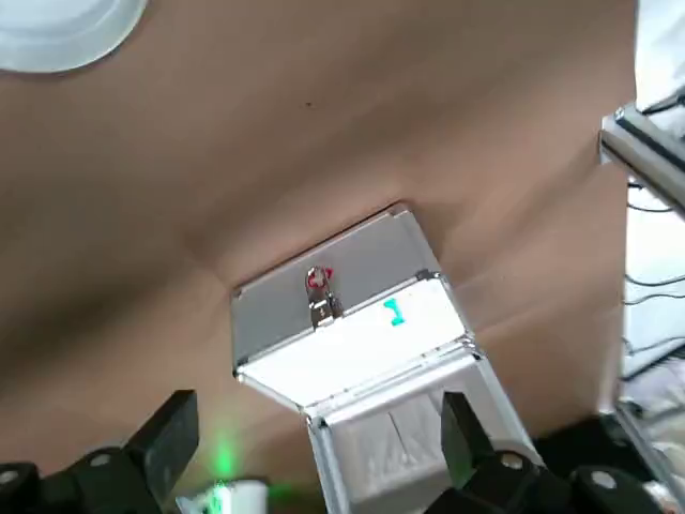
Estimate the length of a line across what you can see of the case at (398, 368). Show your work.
Physical size ≈ 24.8 cm
Endpoints: (304, 417), (470, 331)
Apparent size = sqrt((470 - 304)^2 + (417 - 331)^2) = 187 px
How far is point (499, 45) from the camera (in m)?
0.372
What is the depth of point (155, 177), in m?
0.390
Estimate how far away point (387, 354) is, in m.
0.503
